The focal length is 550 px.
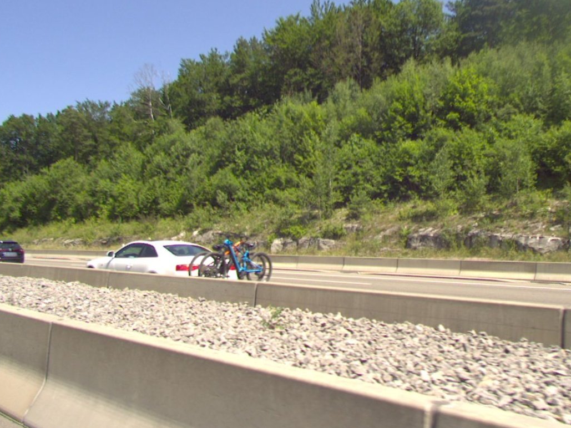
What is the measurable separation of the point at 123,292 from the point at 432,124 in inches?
1454

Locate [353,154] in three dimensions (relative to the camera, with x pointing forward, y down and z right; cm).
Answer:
(4471, -469, 551)

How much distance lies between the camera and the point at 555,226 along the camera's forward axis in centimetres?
2840

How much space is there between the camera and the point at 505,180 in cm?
3471

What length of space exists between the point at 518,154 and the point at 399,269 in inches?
388

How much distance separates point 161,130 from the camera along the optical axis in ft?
267

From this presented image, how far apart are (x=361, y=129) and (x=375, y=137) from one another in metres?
3.53

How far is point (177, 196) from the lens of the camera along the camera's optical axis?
58781 millimetres

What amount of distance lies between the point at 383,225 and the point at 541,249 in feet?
37.2

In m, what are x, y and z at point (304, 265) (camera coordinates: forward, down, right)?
(10.02, 0.90, 0.36)

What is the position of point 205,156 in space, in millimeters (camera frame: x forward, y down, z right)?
(60878, -6094, -8628)

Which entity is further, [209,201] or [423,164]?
[209,201]

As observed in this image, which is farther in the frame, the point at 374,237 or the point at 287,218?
the point at 287,218

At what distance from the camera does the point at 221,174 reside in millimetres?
51341

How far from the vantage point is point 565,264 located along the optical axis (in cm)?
2552

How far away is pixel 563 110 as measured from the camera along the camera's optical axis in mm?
35669

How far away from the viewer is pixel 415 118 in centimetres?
4212

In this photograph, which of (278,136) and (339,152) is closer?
(339,152)

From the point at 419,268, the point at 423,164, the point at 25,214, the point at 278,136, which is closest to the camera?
the point at 419,268

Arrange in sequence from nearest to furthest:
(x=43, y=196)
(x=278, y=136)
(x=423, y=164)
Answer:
(x=423, y=164) → (x=278, y=136) → (x=43, y=196)

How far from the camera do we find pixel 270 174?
164 feet

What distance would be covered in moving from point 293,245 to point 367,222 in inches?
240

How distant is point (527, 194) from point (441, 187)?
199 inches
